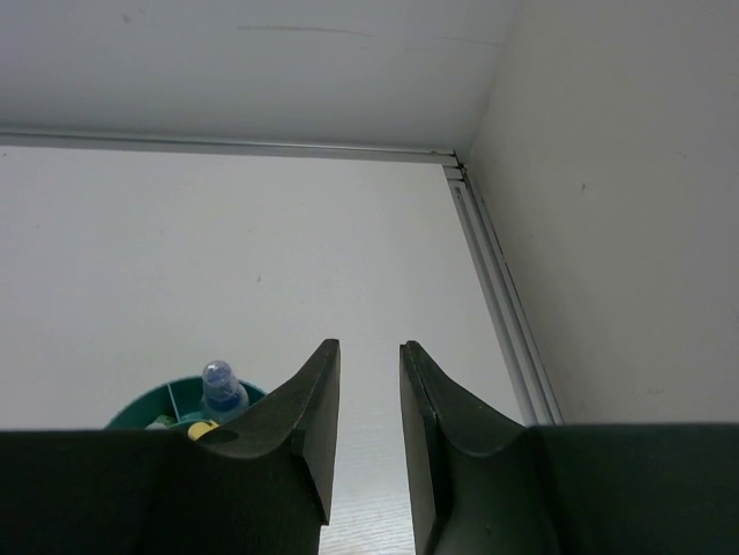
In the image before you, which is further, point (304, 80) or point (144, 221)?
point (304, 80)

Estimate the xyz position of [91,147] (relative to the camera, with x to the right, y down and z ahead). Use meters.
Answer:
(-0.397, -0.188, 0.623)

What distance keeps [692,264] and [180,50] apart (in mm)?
625

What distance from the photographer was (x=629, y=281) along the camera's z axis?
42.8cm

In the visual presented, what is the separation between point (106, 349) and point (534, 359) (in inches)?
18.57

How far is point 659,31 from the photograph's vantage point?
0.392m

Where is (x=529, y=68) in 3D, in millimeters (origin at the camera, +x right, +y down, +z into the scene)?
(197, -279, 586)

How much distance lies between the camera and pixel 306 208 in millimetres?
602

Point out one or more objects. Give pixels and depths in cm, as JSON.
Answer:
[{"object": "metal rail", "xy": [497, 289], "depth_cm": 60.1}, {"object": "tub", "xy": [144, 412], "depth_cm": 34.8}, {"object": "blue-capped marker", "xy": [221, 382], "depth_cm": 28.5}]

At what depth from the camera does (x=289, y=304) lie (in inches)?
20.16

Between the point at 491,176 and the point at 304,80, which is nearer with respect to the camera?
the point at 304,80

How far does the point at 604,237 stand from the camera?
460 millimetres

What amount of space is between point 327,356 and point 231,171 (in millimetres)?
553

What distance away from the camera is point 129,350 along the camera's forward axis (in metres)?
0.448

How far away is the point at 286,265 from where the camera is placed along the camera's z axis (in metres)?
0.543

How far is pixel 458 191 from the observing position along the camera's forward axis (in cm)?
70.8

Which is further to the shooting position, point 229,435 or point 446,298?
point 446,298

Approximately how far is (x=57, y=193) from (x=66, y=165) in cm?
5.1
